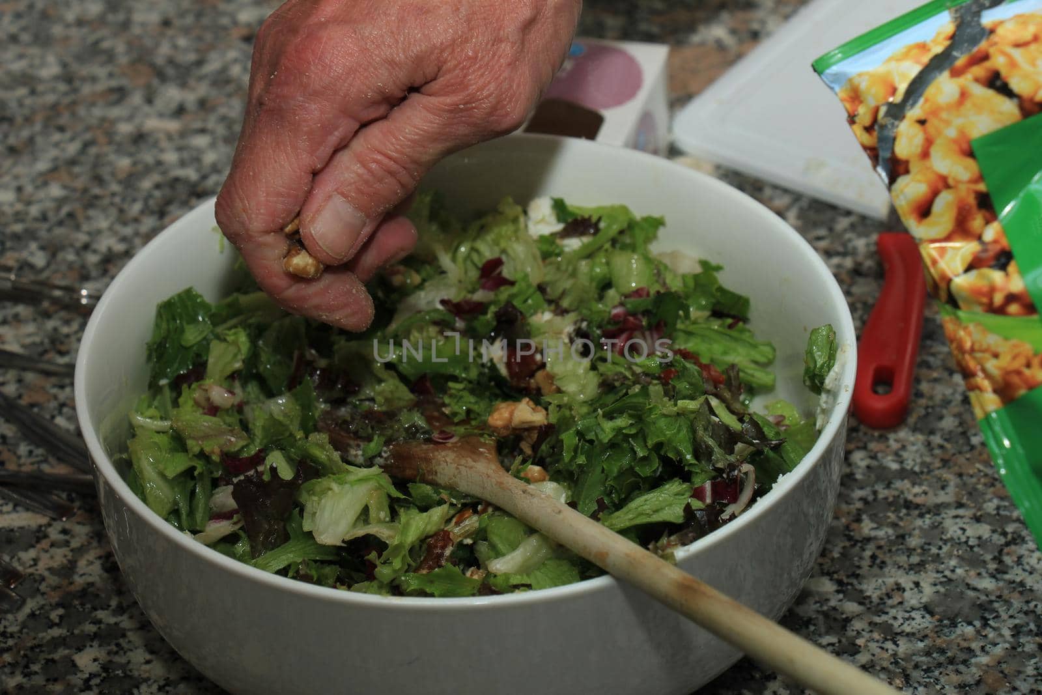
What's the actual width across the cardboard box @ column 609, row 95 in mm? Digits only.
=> 58
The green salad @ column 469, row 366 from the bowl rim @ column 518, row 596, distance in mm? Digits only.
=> 163
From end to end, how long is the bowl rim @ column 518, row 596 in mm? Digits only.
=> 230
